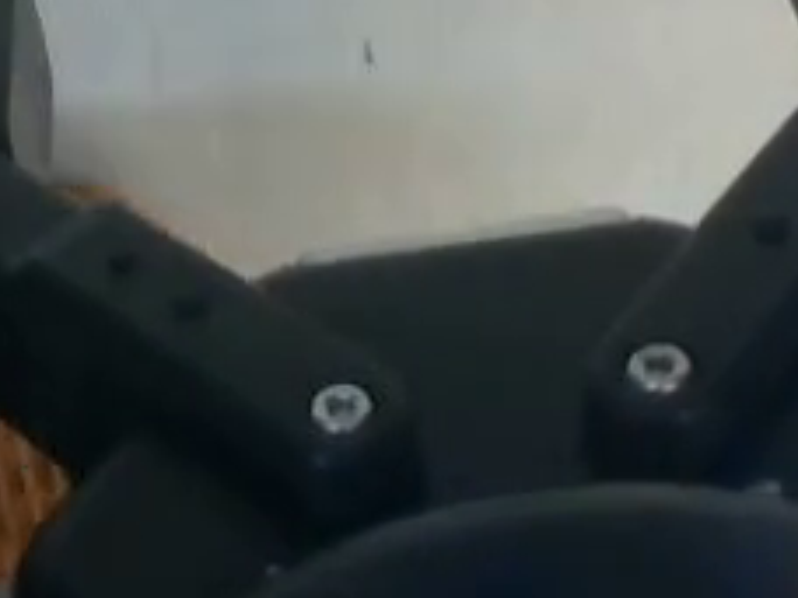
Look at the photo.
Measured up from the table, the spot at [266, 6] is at 0 millimetres.
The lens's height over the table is 328 millimetres.
